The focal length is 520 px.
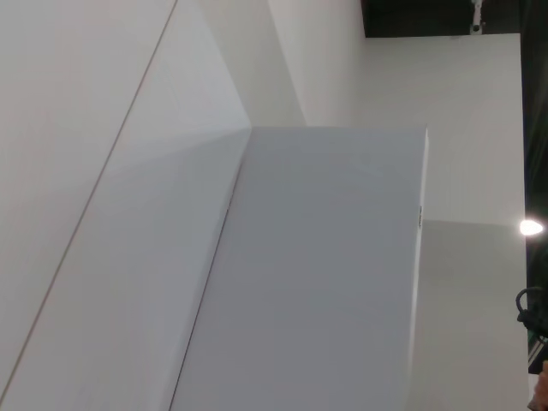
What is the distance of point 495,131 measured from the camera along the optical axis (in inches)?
84.97

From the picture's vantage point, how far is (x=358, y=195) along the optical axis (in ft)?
3.290

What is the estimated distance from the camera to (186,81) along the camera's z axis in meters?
0.839

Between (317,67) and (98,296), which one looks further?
(317,67)

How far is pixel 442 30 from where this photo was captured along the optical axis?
8.289 ft

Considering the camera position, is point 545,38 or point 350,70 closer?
point 350,70

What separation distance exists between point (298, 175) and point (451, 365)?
1033 millimetres

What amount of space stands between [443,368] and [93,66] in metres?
1.505

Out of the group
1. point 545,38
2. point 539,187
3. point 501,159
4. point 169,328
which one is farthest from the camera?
point 539,187

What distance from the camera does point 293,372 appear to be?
2.795ft

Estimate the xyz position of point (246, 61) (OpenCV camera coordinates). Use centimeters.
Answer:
(-5.2, -34.6, 123.2)

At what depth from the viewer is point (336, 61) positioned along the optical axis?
209.4 centimetres

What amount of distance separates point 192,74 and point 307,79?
0.925 metres

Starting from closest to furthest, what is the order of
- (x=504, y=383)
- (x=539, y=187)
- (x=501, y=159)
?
(x=504, y=383), (x=501, y=159), (x=539, y=187)

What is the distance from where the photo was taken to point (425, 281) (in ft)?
6.154

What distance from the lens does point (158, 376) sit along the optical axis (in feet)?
2.662

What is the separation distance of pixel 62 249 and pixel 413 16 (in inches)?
95.42

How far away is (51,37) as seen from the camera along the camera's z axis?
21.98 inches

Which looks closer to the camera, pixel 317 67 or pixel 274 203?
pixel 274 203

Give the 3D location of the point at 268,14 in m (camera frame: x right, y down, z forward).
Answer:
(0.000, -0.500, 1.354)

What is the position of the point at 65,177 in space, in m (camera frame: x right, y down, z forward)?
(-0.228, -0.034, 0.591)

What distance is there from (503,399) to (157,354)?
127.4 centimetres

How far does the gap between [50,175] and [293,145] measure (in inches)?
23.51
